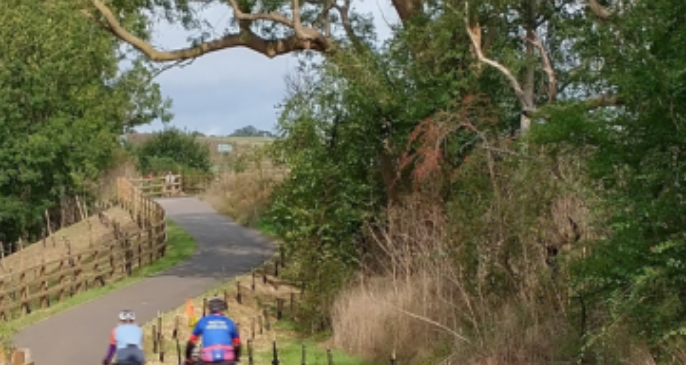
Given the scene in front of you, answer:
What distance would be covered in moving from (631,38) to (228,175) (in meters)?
54.1

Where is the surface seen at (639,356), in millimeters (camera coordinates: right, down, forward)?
(4172, 2447, 17187)

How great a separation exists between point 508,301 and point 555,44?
9695 millimetres

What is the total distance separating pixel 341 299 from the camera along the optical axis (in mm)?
27572

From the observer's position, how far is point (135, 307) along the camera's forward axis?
3343 cm

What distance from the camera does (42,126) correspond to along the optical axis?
160ft

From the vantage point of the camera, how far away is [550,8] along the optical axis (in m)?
28.6

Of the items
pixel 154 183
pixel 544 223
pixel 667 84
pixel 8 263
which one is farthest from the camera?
pixel 154 183

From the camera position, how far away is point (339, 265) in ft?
102

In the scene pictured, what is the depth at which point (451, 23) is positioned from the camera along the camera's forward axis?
28293 mm

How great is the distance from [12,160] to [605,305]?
32288 mm

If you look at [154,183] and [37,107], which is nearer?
[37,107]

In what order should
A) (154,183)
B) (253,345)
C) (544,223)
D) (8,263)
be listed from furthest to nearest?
(154,183)
(8,263)
(253,345)
(544,223)

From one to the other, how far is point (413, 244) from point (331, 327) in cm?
380

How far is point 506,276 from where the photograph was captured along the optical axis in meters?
22.9

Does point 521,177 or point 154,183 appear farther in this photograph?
point 154,183

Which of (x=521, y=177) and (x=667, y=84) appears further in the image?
(x=521, y=177)

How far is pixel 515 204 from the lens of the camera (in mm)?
22981

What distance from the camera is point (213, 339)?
15.6 meters

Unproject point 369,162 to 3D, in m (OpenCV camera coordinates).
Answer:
(0.69, -0.52, 31.84)

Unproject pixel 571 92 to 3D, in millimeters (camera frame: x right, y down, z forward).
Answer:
(5059, -2002, 27158)

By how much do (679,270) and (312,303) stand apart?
15084 mm

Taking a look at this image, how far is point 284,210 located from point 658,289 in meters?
17.3
